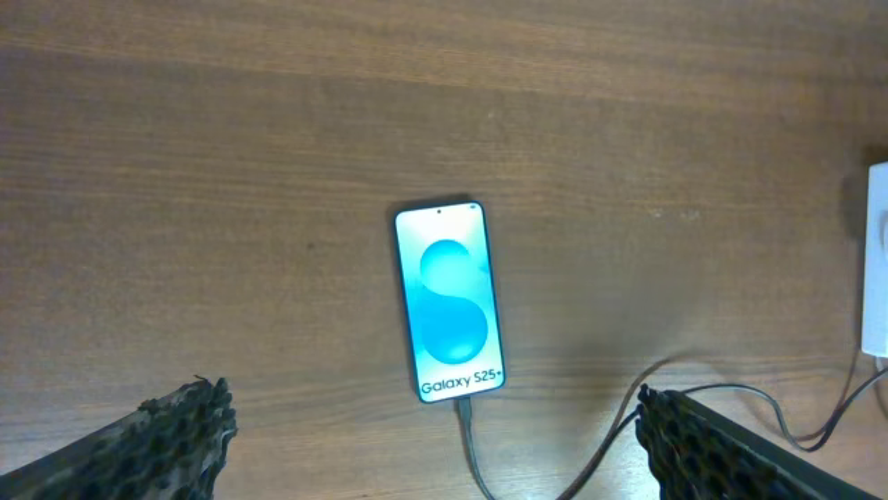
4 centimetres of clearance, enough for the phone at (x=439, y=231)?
No
